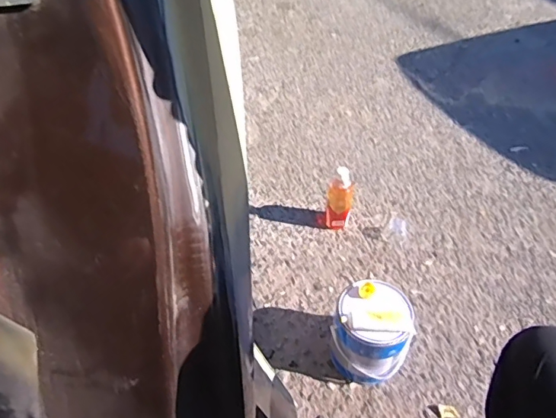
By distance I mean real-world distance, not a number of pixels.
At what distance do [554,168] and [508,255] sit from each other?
1.644 ft

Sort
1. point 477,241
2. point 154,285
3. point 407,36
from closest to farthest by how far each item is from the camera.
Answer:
1. point 154,285
2. point 477,241
3. point 407,36

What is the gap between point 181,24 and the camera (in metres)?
0.273

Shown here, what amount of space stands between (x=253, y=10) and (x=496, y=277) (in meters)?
1.916

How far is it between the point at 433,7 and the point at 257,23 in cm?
100.3

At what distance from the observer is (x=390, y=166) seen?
1553mm

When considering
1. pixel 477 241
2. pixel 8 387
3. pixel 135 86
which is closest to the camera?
pixel 8 387

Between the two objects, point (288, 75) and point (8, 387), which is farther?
point (288, 75)

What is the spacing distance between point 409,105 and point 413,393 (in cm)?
115.4

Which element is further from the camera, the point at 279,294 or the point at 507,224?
the point at 507,224

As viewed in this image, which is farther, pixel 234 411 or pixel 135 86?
pixel 234 411

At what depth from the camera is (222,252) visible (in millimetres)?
325

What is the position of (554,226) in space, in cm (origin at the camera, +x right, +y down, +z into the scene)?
(79.4, 4.9, 136.5)

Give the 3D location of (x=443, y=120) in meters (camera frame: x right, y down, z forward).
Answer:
(0.613, -0.328, 1.761)

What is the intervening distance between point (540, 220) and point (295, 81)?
1064 millimetres

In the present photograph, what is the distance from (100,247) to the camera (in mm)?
275

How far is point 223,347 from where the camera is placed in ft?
1.155

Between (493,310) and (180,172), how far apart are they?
107.5 centimetres

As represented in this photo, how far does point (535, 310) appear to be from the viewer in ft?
3.787

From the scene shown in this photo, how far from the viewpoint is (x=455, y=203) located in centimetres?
143.7

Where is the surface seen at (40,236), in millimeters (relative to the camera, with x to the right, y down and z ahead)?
(-134, 15, 269)

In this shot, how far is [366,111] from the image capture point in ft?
5.905

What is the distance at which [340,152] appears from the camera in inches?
63.01
